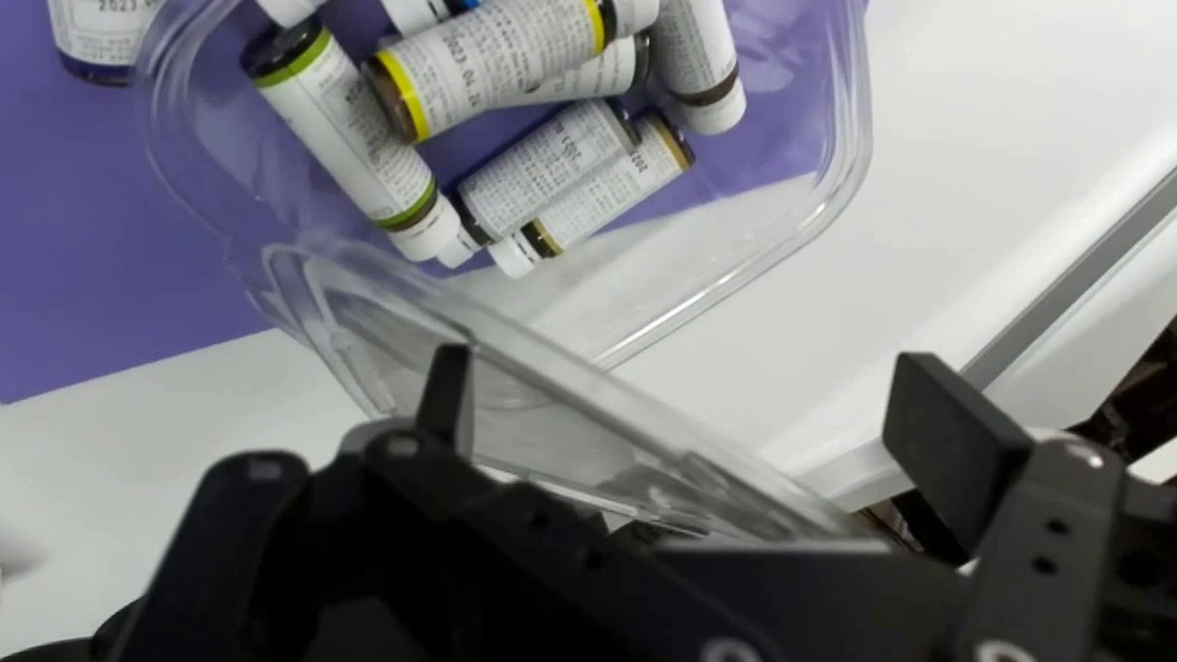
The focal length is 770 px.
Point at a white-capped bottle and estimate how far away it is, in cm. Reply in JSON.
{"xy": [297, 63], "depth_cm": 19.6}
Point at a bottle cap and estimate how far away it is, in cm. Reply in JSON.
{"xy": [511, 253], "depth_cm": 27.7}
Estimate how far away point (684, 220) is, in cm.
33.7
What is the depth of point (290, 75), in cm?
19.8
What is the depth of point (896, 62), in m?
0.317
